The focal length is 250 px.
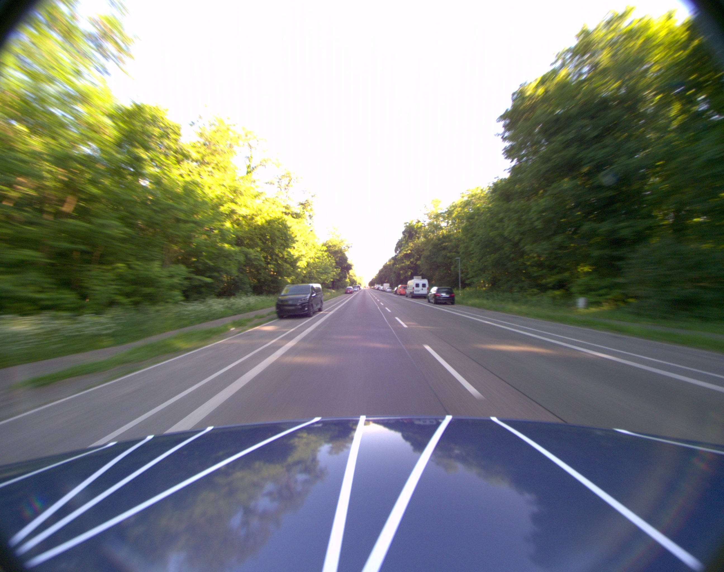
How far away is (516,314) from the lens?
1440cm

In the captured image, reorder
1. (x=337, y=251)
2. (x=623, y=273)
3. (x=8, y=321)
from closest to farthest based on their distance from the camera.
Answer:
(x=8, y=321), (x=623, y=273), (x=337, y=251)

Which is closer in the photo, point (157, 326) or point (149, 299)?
point (157, 326)

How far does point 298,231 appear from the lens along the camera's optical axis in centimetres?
3646

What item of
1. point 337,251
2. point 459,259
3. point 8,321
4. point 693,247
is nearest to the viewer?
point 8,321

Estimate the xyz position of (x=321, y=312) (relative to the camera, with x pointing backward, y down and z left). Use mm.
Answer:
(-17153, 1621, 2857)

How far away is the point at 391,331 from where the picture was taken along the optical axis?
30.3 feet

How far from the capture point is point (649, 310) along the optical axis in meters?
11.5

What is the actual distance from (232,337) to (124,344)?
11.2 feet

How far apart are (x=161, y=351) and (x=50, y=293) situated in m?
4.63

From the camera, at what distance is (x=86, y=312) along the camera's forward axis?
9660 mm

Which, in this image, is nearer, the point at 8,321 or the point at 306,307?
the point at 8,321

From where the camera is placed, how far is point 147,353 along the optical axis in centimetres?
728

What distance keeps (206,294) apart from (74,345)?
9.97 m

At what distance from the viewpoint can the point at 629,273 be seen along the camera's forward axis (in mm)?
12409

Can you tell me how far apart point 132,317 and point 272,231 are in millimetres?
17914

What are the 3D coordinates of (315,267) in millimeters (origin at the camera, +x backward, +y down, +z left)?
(-53171, -4473, 9964)

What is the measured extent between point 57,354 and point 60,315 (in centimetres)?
300

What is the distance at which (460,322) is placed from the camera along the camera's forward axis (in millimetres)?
11521

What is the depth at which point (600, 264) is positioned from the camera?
582 inches

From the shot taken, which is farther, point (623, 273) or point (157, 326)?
point (623, 273)

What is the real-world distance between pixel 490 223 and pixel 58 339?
2815 centimetres

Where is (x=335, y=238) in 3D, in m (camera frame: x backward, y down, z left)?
(-79.36, -15.81, 8.79)
